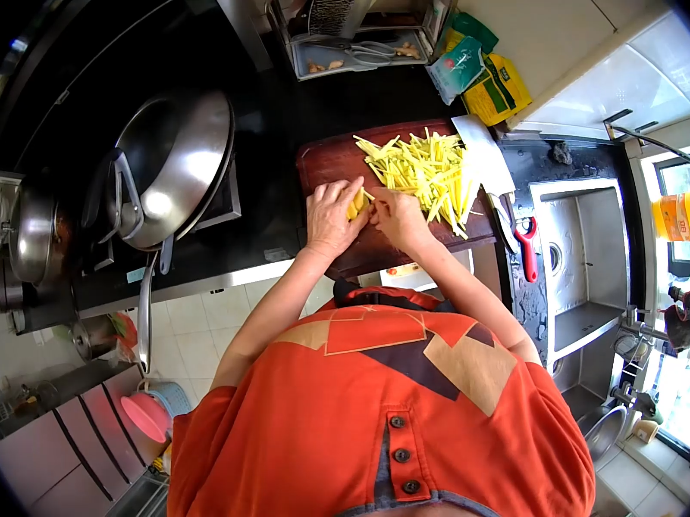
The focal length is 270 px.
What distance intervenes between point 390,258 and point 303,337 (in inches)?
10.04

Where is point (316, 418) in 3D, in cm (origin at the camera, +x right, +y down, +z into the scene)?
(-2.4, 13.1, 18.9)

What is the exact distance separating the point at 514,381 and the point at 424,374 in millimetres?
93

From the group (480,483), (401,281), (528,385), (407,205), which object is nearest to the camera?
(480,483)

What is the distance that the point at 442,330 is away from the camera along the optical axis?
25.0cm

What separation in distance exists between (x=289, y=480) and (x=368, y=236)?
1.288ft

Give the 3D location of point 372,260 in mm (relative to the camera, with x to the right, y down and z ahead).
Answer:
(49, 4, 464)

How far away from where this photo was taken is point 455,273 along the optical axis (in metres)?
0.340

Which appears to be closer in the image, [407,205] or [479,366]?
[479,366]

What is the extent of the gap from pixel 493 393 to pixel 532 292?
40.8 centimetres

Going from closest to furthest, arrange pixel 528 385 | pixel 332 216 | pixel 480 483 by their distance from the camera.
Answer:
pixel 480 483 < pixel 528 385 < pixel 332 216

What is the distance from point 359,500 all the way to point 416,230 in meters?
0.326

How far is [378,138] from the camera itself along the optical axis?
45.7 cm

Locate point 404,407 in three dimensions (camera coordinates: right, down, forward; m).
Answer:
(0.051, 0.128, 0.199)

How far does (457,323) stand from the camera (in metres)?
0.258

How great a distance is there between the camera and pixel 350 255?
18.49 inches

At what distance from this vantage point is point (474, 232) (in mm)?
451

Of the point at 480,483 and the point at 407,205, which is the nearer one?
the point at 480,483

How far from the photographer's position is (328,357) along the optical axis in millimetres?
237

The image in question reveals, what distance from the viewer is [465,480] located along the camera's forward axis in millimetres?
129

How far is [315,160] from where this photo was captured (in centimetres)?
47.1

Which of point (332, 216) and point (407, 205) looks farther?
point (332, 216)

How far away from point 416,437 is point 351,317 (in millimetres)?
140
